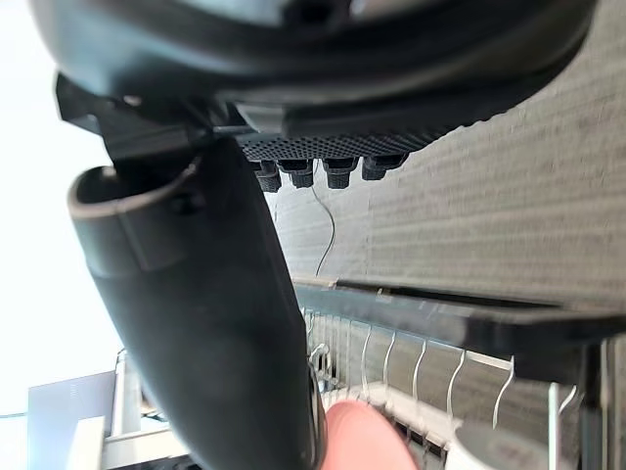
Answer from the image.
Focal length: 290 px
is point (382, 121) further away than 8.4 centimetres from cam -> no
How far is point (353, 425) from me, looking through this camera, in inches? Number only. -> 14.5
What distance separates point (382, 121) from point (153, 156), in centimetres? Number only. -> 4.1
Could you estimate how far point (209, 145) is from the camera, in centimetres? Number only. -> 5.5
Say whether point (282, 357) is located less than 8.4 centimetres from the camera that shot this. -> yes
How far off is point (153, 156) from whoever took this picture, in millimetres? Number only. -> 51
